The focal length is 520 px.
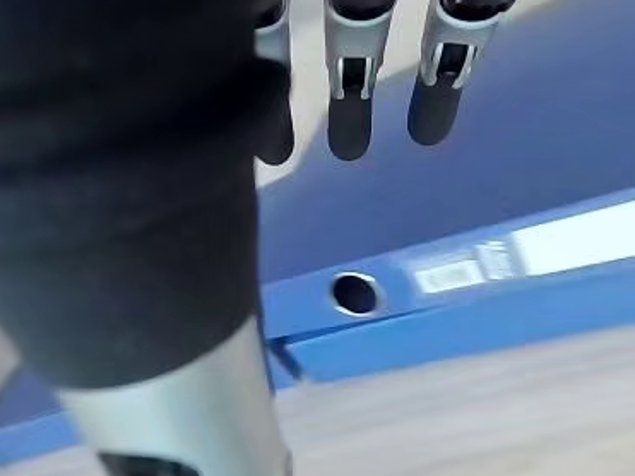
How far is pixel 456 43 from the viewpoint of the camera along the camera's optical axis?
13.5 centimetres

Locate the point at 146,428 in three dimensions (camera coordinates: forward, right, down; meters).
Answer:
(0.058, -0.020, 0.022)

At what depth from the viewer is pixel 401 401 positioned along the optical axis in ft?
0.823

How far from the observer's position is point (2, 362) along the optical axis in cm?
45.8

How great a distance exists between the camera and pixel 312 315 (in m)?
0.270

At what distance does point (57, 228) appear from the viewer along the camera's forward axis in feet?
0.155

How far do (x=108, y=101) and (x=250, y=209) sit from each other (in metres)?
0.019

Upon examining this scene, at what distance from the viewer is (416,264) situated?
23.9 centimetres

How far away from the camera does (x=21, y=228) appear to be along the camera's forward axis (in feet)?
0.152

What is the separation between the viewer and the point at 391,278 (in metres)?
0.246

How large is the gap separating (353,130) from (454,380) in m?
0.137

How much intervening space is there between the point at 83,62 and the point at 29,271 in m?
0.021

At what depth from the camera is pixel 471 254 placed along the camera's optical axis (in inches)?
9.01

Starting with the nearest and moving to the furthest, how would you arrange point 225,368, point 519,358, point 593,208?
1. point 225,368
2. point 593,208
3. point 519,358

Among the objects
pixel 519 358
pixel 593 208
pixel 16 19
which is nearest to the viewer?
pixel 16 19

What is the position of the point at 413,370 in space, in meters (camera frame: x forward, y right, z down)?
(0.262, 0.048, 0.067)

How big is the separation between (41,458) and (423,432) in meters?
0.328

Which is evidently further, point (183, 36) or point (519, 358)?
point (519, 358)

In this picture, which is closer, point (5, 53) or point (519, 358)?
point (5, 53)

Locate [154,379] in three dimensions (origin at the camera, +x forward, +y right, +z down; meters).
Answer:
(0.057, -0.018, 0.016)

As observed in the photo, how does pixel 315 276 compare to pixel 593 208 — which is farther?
pixel 315 276
